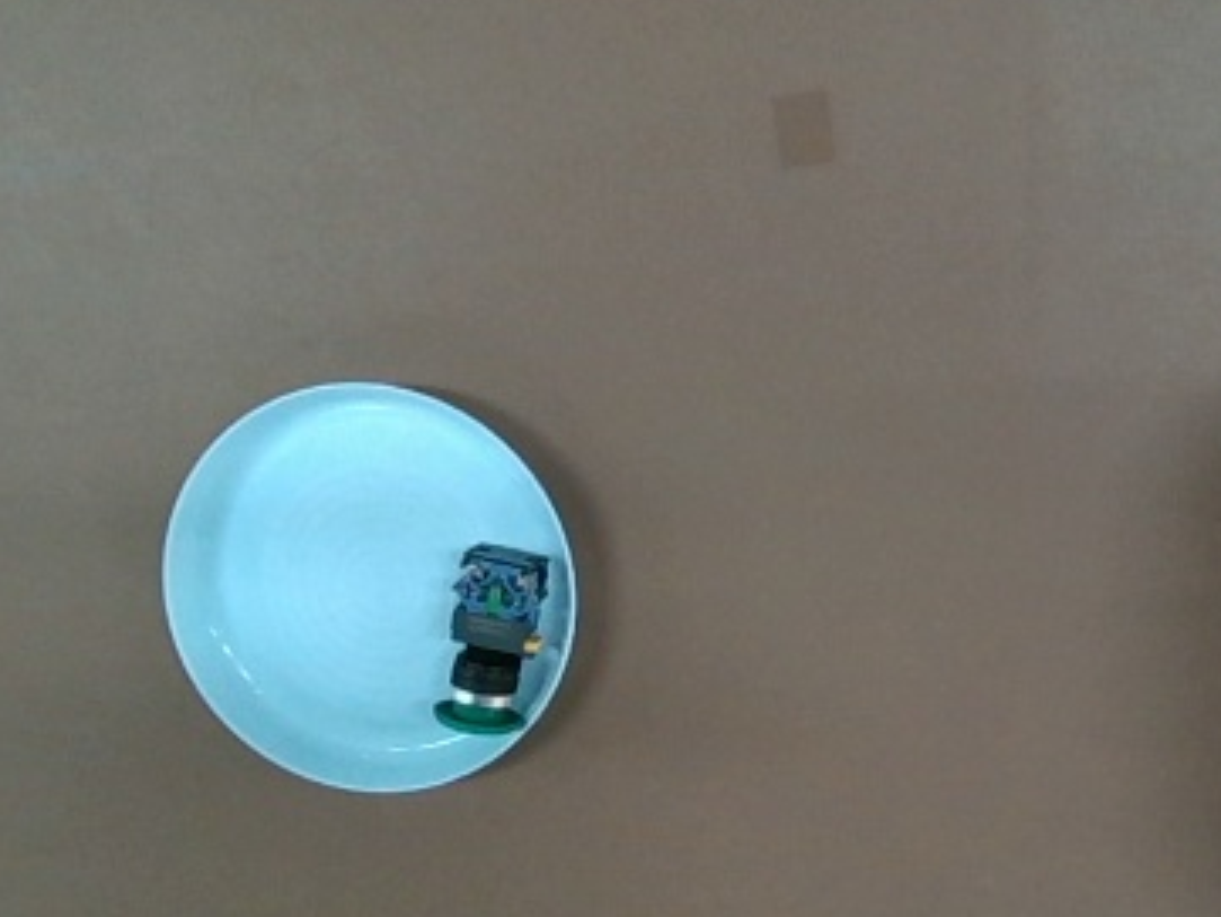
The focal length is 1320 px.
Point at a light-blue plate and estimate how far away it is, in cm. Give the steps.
Position in the image: (329, 516)
Edges: (164, 587), (573, 587)
Span in pixels = 573 - 164 = 409 px
True span ~ 18.3 cm
Depth = focal length * true span / span in pixels = 1320 * 18.3 / 409 = 59.1 cm
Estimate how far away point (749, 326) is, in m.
0.56
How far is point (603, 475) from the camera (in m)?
0.58
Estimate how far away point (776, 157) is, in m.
0.55
